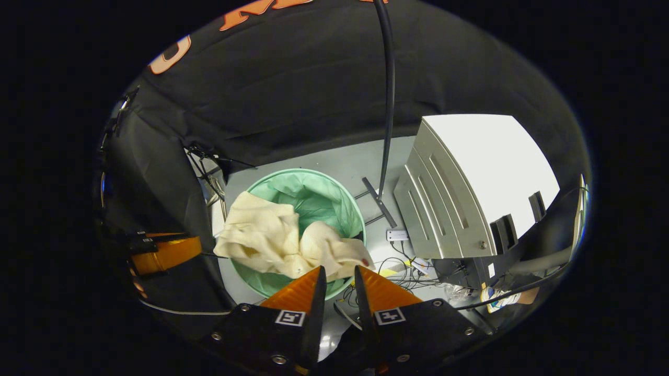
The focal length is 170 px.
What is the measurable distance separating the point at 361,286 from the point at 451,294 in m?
0.91

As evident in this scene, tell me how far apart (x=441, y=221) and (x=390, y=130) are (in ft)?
1.10

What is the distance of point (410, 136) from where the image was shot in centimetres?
109.0

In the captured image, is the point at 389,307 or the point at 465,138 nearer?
the point at 389,307

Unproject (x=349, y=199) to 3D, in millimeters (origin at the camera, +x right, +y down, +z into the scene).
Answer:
(36, 22, 399)

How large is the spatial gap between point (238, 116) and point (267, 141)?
29.6cm

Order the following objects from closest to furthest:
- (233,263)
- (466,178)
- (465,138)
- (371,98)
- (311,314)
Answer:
(311,314)
(466,178)
(465,138)
(233,263)
(371,98)

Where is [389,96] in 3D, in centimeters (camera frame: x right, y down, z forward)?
(12.5, -24.8, 31.1)

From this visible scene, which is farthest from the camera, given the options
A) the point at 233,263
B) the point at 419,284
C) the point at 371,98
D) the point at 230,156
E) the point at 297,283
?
the point at 230,156

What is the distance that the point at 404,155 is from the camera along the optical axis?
1018mm

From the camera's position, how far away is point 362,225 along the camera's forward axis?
1.201ft

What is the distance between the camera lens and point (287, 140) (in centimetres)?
102.1

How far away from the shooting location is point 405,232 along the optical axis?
78.7 centimetres

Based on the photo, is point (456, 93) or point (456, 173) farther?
point (456, 93)

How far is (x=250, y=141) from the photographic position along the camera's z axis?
96.5 centimetres

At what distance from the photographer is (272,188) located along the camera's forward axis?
0.50m

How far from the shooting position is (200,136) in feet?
2.55

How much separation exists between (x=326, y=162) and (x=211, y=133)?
2.714 feet

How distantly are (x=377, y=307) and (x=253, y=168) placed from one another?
1334 millimetres

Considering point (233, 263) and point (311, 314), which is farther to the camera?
point (233, 263)

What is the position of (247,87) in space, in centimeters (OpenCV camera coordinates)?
(-44.0, -59.3, 59.6)

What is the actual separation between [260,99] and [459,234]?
1047 mm

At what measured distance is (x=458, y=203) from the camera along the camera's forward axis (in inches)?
12.49
